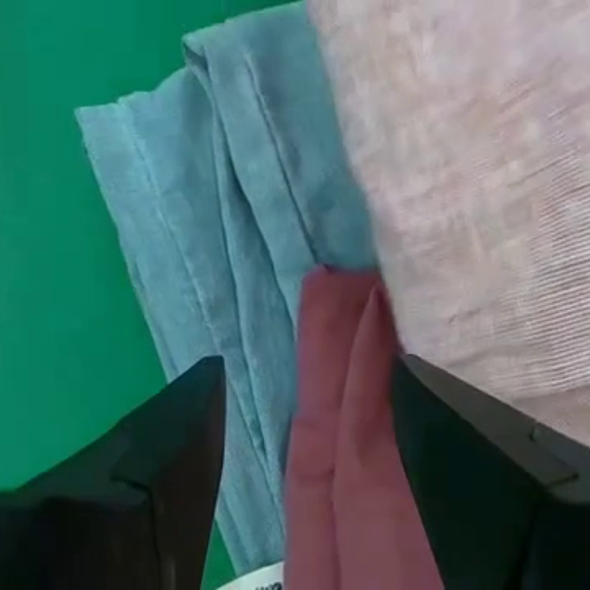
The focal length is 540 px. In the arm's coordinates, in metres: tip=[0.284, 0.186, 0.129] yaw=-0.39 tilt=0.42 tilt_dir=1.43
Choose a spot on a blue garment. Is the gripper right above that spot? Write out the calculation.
Blue garment: pixel (217, 215)
Going straight down, the gripper lands at: (319, 360)
Offset right in the picture ≈ -0.040 m
Offset up in the picture ≈ 0.056 m
Picture right, in the arm's axes = (cos(yaw), sin(yaw)) = (cos(-0.39), sin(-0.39)) = (0.925, -0.380)
Picture up, in the arm's axes = (-sin(yaw), cos(yaw)) = (0.380, 0.925)
Move = offset right * picture right + offset up * picture up = -0.040 * (0.925, -0.380) + 0.056 * (0.380, 0.925) = (-0.016, 0.067) m
Target = tip + move = (0.284, 0.186) + (-0.016, 0.067) = (0.268, 0.253) m
Length of the move = sqrt((-0.016)^2 + 0.067^2) = 0.069 m
Lined up (within 0.02 m)? 0.069 >= 0.02, so no
